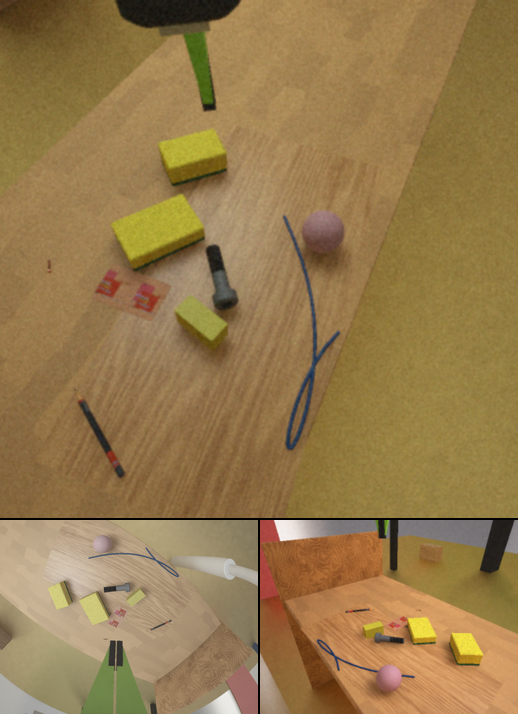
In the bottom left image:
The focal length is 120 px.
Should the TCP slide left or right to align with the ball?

left

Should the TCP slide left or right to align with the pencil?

right

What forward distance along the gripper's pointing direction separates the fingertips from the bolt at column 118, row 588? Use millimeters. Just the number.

263

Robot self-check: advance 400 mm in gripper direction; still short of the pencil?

No

